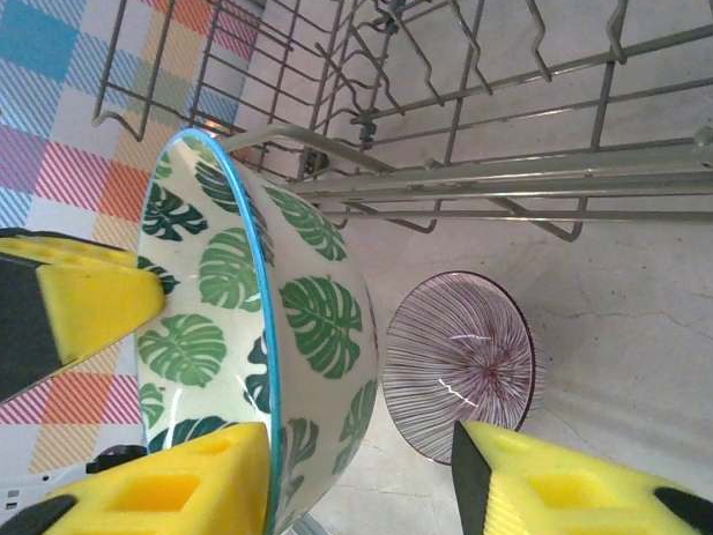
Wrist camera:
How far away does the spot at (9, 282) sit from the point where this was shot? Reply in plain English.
The camera sees the spot at (9, 282) at a depth of 150 mm.
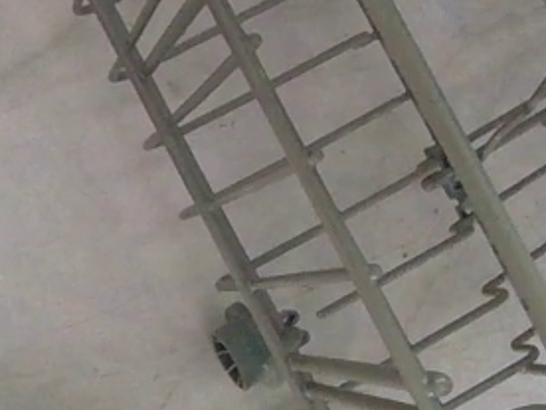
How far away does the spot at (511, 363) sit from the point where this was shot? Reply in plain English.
The camera sees the spot at (511, 363) at a depth of 370 mm.
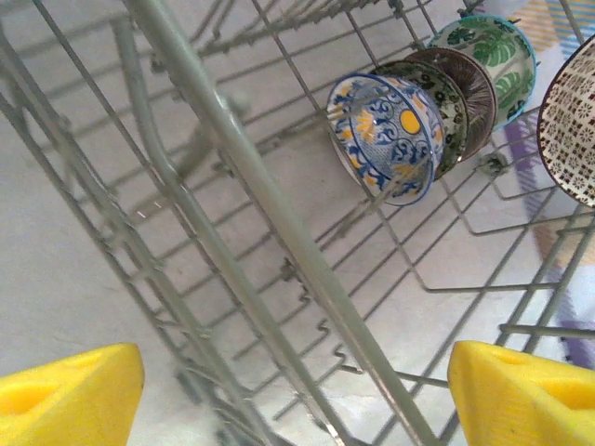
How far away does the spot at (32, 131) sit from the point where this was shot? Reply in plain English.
The camera sees the spot at (32, 131) at a depth of 255 mm.
